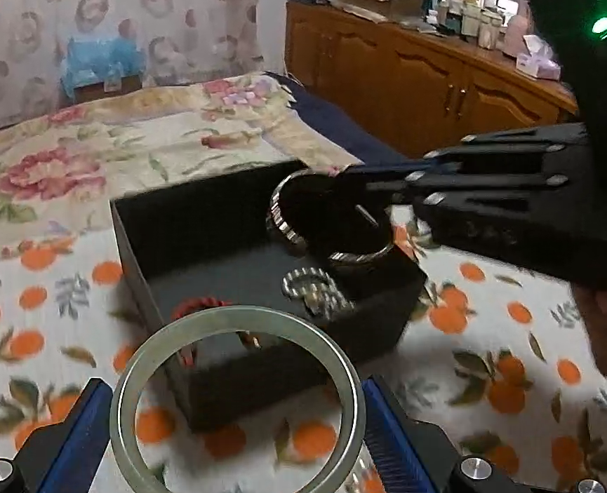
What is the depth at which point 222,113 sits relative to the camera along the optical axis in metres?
1.237

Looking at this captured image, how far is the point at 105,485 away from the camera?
0.519ft

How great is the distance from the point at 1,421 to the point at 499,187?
0.252 meters

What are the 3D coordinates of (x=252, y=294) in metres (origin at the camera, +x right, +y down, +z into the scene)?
(-0.031, 0.030, 0.265)

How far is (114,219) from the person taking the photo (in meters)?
0.224

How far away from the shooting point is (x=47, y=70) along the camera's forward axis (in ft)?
5.230

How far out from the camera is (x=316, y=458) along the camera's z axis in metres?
0.187

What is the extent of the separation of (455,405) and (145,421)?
0.165 m

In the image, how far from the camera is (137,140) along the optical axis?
3.447ft

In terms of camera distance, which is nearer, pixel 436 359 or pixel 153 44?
pixel 436 359

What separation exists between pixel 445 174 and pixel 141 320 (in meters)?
0.183

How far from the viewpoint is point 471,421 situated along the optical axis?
212 mm

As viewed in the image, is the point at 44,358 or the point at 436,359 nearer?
the point at 44,358

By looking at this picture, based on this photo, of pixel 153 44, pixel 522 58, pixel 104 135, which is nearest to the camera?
pixel 104 135

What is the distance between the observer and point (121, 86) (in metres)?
1.652

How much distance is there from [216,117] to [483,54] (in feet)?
3.281

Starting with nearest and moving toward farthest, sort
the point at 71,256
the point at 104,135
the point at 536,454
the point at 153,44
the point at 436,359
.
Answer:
the point at 536,454
the point at 436,359
the point at 71,256
the point at 104,135
the point at 153,44

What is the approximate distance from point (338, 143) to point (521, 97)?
2.135 feet

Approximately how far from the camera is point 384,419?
9.8 centimetres

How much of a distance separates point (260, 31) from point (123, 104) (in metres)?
1.164

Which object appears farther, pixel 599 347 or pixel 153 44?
pixel 153 44

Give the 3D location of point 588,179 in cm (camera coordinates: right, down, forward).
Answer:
(10.1, -2.5, 12.7)

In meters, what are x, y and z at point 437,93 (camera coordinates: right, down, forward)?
(0.511, -0.566, 1.488)
